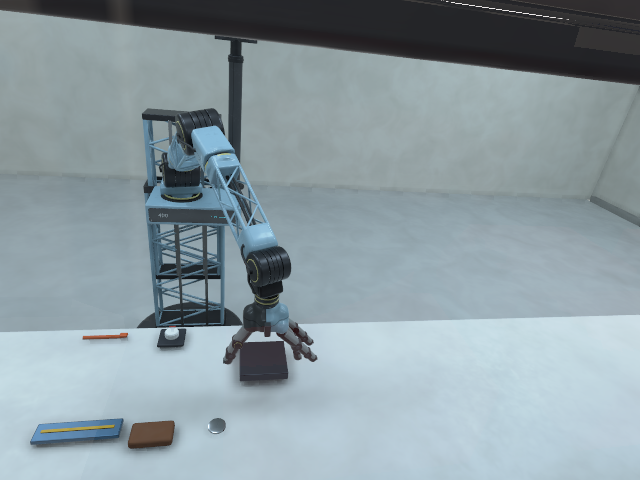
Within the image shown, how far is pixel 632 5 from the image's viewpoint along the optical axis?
13.5 centimetres

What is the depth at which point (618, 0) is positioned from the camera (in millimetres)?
134

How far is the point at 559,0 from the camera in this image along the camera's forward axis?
0.130 meters
